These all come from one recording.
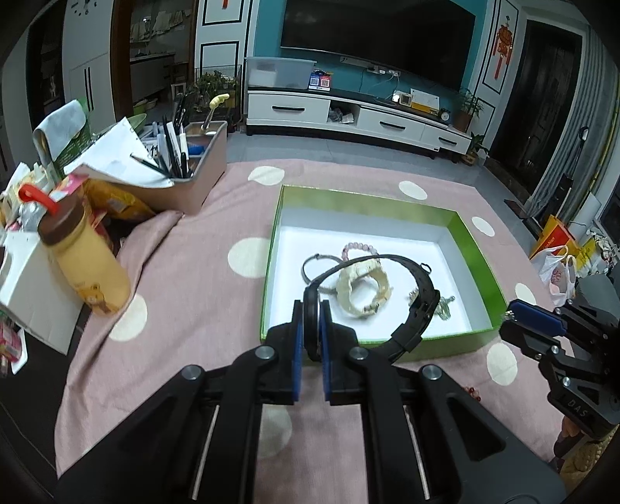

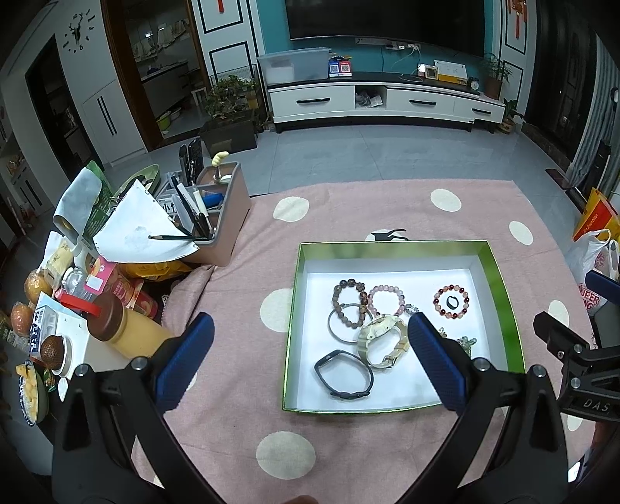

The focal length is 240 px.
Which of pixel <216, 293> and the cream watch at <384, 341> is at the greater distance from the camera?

Depth comparison of pixel <216, 293> and the cream watch at <384, 341>: the farther is pixel <216, 293>.

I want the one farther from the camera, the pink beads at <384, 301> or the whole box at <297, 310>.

Seen from the camera, of the pink beads at <384, 301> and the whole box at <297, 310> the further one is the pink beads.

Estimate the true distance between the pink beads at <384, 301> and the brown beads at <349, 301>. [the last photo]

The actual distance between the pink beads at <384, 301> and the brown beads at <349, 301> is close to 5.0 cm.

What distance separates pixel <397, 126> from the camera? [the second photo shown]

Relative to the camera, pixel <397, 126> sits at a depth of 161.0 cm.

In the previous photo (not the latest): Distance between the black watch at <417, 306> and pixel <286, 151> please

A straight line from the black watch at <417, 306> to pixel <286, 151> would be 158.8 cm long.

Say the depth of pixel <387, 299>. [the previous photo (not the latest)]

The camera is separated from pixel <387, 299> by 28.4 cm.

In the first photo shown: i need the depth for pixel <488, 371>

The distance from the camera to pixel <488, 371> is 21.6 cm.

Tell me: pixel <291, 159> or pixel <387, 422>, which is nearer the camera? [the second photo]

Comparing pixel <291, 159> with pixel <387, 422>, the nearer to the camera is pixel <387, 422>.

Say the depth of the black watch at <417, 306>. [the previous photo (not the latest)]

The black watch at <417, 306> sits 11.3 cm from the camera.

